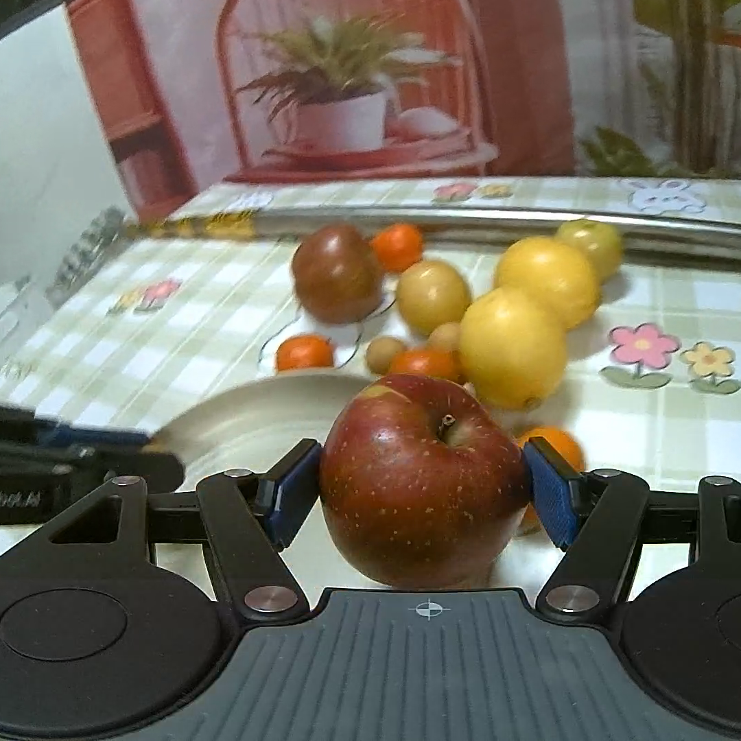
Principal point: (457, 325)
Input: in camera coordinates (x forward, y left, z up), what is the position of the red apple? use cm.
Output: (11.3, 0.0, -3.6)
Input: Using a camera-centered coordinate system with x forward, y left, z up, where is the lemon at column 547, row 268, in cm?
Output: (27.3, -6.6, 3.2)
